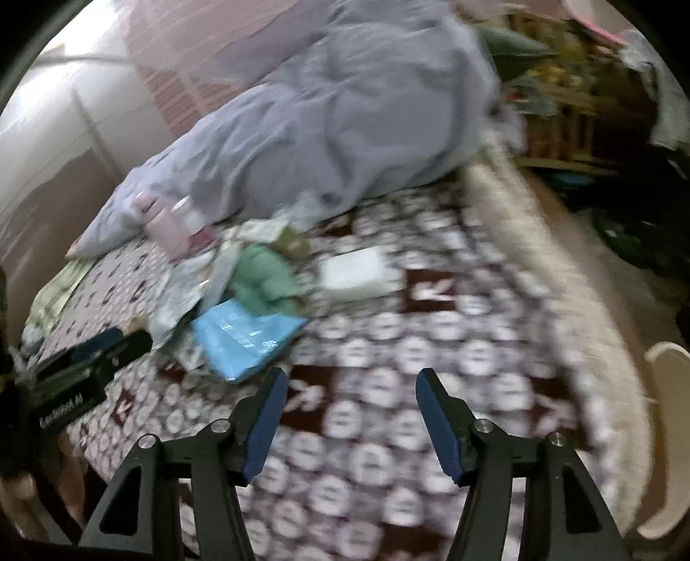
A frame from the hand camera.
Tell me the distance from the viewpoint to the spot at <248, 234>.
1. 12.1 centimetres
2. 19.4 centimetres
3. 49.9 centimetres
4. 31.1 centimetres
4.

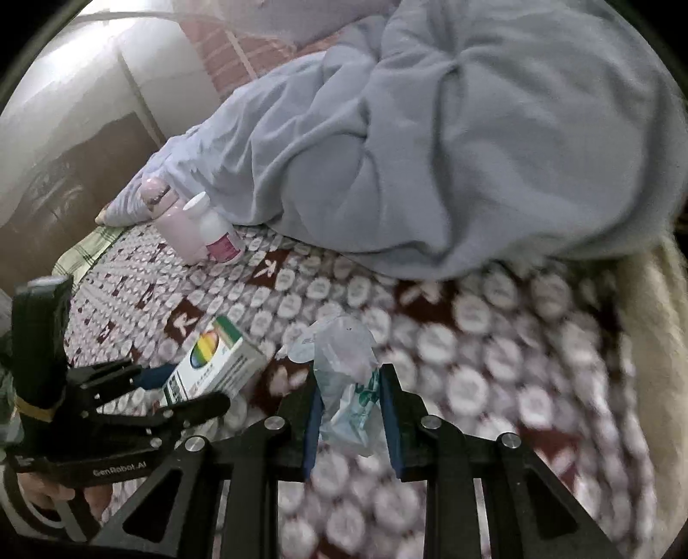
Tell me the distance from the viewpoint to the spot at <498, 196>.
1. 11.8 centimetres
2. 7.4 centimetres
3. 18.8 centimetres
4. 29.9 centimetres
1.

